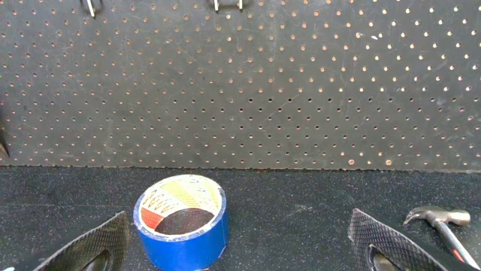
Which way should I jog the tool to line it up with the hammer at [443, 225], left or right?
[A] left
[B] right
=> [B]
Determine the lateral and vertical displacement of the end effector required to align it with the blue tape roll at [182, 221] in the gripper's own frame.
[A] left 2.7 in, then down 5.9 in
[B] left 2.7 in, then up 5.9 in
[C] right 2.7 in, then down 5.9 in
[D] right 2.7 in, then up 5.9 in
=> [A]
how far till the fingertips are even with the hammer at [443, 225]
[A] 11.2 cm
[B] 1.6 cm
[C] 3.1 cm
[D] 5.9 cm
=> [A]
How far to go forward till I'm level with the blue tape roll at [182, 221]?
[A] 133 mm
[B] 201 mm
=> [A]
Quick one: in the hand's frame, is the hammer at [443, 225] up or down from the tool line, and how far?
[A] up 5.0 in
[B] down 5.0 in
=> [B]
